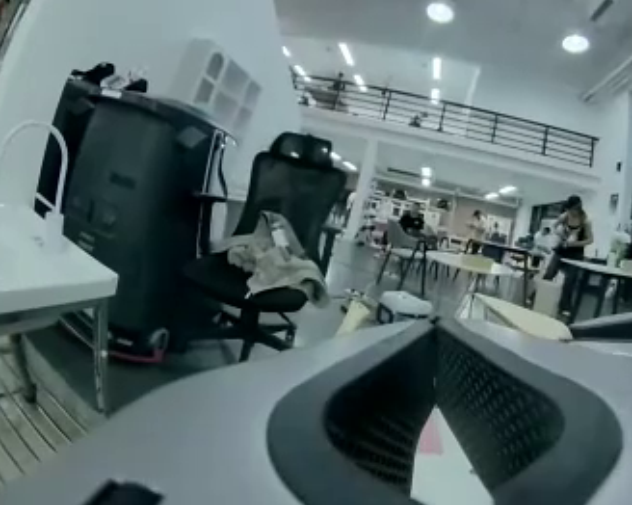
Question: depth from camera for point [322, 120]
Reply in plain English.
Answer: The distance from the camera to point [322, 120] comes out to 6.52 m.

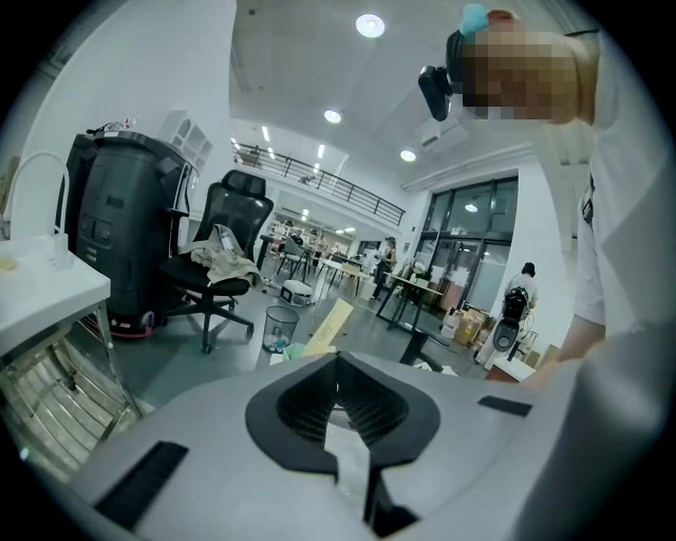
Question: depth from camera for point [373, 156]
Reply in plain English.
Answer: The distance from the camera to point [373, 156] comes out to 5.60 m.

